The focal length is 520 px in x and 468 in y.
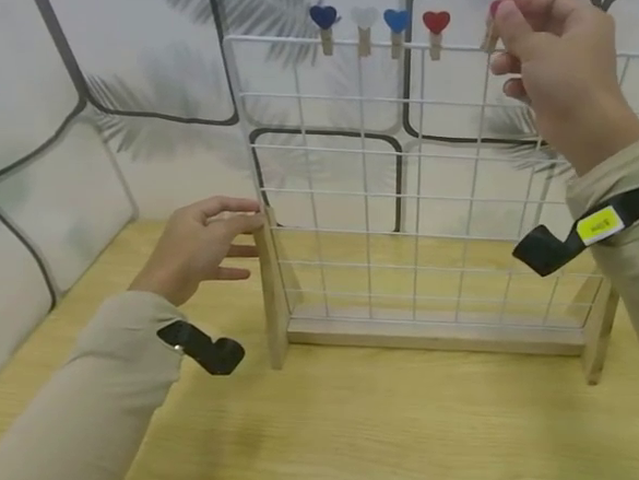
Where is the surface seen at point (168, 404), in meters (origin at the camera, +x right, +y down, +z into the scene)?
(-0.152, 0.188, 0.573)

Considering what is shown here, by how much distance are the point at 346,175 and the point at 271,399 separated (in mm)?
322

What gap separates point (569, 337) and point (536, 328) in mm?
41

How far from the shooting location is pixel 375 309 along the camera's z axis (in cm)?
59.1

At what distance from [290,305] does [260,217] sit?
0.156 meters

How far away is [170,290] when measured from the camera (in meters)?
0.441

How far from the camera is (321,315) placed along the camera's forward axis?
61.0 cm

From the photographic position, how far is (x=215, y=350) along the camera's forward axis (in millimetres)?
437

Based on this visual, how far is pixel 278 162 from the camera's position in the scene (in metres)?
0.706

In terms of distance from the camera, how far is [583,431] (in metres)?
0.485

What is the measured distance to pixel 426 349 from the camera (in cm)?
59.0

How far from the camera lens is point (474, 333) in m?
0.575

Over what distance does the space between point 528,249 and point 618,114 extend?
4.03 inches

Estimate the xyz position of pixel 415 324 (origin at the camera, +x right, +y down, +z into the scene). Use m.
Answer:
(0.109, 0.107, 0.587)

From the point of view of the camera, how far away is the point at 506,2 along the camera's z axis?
0.324 metres

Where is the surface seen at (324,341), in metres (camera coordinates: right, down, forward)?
(0.006, 0.129, 0.611)
